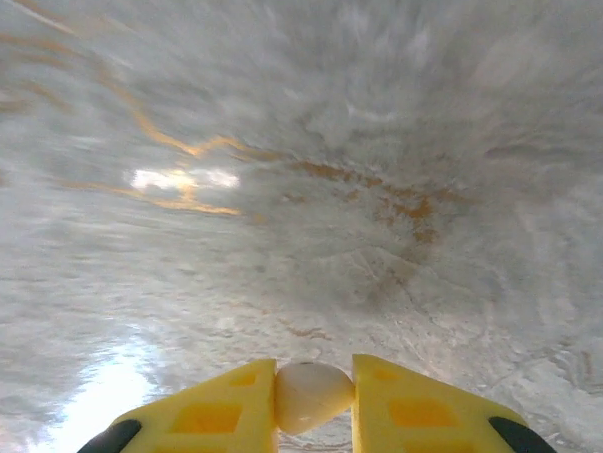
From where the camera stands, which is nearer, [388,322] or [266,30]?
[266,30]

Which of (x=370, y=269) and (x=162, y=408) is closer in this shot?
(x=162, y=408)

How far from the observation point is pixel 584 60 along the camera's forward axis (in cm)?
6.3

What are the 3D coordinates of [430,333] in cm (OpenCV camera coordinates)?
(3.5, 2.9, 10.5)

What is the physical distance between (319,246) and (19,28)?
7.2 cm

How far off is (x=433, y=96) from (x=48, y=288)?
0.113 m

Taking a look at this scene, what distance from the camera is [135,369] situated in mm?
132

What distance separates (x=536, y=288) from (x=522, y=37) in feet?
0.191

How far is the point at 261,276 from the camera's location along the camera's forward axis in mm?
100

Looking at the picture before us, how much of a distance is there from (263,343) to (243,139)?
6.4 centimetres

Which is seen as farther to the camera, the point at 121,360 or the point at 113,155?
the point at 121,360

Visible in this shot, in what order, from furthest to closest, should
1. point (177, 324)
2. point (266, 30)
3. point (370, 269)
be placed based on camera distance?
point (177, 324)
point (370, 269)
point (266, 30)

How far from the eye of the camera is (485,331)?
4.03 inches

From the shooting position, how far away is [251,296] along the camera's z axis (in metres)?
0.105

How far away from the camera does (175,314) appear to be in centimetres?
11.3

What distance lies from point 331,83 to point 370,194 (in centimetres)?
2.4

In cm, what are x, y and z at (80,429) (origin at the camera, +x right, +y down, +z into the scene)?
(-9.2, 8.4, 16.2)

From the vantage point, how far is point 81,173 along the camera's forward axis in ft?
0.290

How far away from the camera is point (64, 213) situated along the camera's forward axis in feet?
0.313

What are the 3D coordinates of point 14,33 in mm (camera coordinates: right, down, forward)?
(-52, -35, 72)

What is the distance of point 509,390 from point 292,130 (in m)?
0.102

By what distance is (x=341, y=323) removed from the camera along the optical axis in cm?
10.7

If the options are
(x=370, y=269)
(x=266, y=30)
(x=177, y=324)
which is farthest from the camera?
(x=177, y=324)
